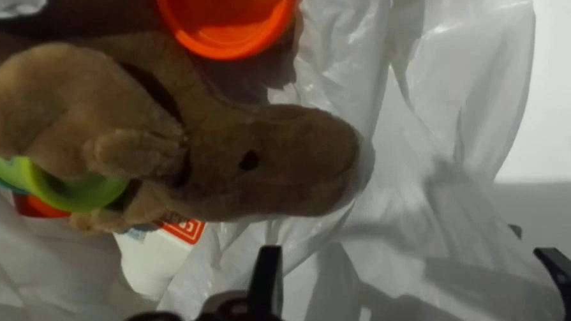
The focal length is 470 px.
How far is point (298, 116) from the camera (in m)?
0.17
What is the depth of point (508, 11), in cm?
17.5
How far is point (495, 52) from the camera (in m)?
0.18
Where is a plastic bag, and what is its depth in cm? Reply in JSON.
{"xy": [426, 242], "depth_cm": 18.5}
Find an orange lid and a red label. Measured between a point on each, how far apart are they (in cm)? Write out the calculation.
Orange lid: at (224, 4), depth ≈ 16.0 cm
Red label: at (187, 231), depth ≈ 21.1 cm
Offset in the image plane ≈ 8.5 cm
Depth offset = 21.1 - 16.0 = 5.1 cm
Straight-line distance = √(offset in the image plane² + depth offset²) = √(8.5² + 5.1²) = 9.9 cm
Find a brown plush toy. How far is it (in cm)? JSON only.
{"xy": [94, 102], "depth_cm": 14.3}
